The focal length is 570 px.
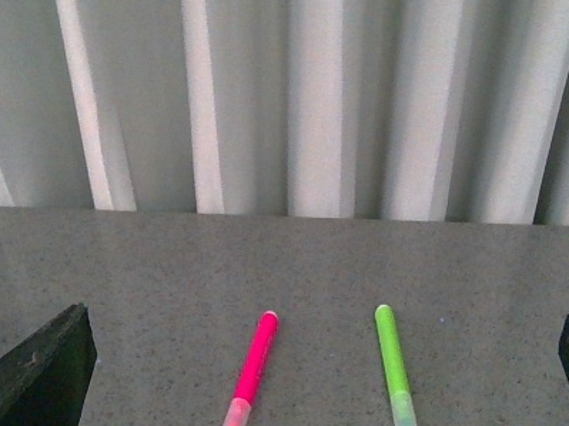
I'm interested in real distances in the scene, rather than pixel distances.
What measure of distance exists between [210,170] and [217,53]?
13.6 cm

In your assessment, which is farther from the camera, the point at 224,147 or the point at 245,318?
the point at 224,147

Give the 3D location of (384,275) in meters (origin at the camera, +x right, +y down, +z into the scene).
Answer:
(0.098, 0.061, 0.562)

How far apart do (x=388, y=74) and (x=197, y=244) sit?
27.2 centimetres

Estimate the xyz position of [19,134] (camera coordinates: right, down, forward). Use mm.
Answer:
(-304, -90, 639)

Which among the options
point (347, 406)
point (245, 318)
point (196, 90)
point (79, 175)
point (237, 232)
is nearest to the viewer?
point (347, 406)

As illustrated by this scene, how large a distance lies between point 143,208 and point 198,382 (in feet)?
1.007

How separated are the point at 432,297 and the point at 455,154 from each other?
18.0 centimetres

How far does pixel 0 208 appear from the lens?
66.8 centimetres

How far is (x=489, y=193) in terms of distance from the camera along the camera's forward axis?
2.116 feet

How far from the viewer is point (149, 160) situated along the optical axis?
66.3 cm

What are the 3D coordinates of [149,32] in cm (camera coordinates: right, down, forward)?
(-14.3, -19.0, 58.8)

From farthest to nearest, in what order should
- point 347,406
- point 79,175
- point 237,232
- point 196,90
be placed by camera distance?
1. point 79,175
2. point 237,232
3. point 196,90
4. point 347,406

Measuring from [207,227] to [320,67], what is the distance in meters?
0.215

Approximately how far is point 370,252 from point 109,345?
275 mm

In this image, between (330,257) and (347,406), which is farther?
(330,257)

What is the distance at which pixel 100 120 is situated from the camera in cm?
60.2

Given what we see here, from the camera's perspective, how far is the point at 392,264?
0.580m

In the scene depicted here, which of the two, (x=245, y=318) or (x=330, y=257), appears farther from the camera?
(x=330, y=257)

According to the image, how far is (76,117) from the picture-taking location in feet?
2.184

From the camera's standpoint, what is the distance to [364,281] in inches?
21.84

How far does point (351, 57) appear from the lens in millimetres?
560

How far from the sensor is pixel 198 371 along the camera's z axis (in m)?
0.451
